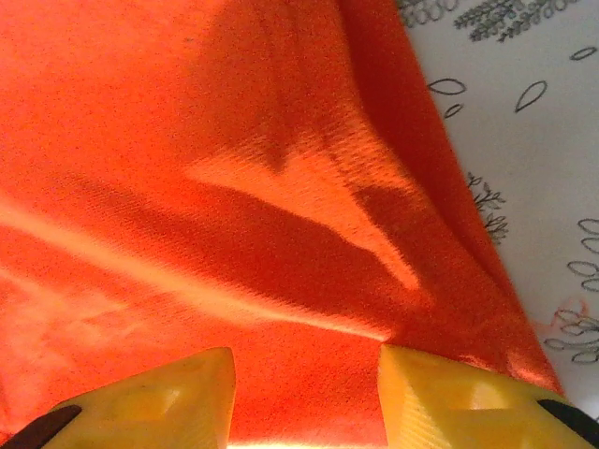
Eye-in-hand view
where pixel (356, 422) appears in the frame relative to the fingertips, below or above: Below.
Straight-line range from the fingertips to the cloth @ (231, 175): 5.2 cm.
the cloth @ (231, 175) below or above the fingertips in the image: Above.
